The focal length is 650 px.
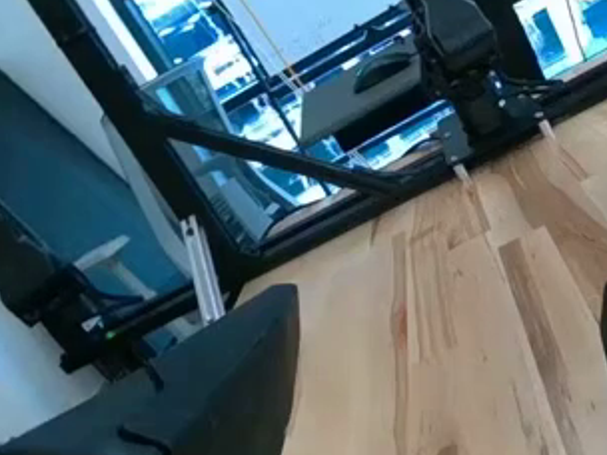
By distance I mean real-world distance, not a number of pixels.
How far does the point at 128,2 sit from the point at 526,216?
3.46 metres

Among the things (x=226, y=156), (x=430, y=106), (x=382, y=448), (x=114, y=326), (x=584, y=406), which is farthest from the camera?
(x=430, y=106)

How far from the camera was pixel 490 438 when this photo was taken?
0.35 meters

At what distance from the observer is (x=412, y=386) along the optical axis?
0.44 meters

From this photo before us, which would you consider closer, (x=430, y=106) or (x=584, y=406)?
(x=584, y=406)

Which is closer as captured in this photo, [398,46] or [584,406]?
[584,406]

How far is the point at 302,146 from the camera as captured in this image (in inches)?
45.38

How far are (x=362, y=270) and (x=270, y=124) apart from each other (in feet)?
10.04

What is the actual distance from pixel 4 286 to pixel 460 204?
22.77 inches

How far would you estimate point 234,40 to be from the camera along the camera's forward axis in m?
3.55

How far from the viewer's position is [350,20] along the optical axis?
3391 millimetres

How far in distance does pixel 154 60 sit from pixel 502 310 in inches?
138.03

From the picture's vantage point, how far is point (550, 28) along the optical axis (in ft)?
3.52

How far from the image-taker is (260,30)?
347.8cm

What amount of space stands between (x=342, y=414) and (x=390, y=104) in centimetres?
74.1

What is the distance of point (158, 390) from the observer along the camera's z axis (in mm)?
71

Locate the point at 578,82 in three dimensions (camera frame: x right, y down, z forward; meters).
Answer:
(0.329, -0.173, 0.734)

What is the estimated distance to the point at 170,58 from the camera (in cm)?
365.6

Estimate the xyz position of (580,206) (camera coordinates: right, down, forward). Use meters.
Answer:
(0.231, -0.017, 0.516)

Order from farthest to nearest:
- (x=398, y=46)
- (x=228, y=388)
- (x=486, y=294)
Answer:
(x=398, y=46), (x=486, y=294), (x=228, y=388)

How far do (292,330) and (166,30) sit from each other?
3.74 metres

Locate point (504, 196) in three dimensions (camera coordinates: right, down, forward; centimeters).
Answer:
(20.0, -3.1, 62.3)

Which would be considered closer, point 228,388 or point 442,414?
point 228,388
